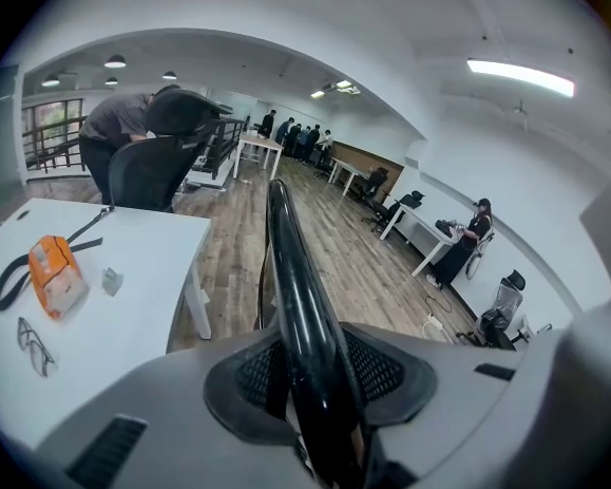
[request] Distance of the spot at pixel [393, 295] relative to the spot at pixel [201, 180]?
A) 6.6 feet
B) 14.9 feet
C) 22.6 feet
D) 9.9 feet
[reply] D
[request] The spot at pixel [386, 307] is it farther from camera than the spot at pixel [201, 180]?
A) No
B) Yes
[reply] A
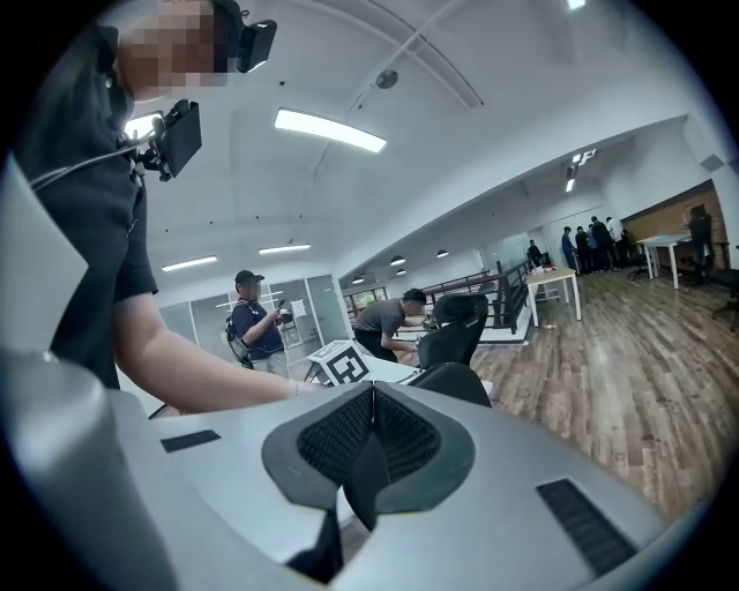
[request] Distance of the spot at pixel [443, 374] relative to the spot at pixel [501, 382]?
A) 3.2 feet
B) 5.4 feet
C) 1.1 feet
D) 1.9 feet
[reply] B
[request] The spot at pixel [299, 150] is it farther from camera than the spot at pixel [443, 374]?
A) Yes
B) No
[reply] A
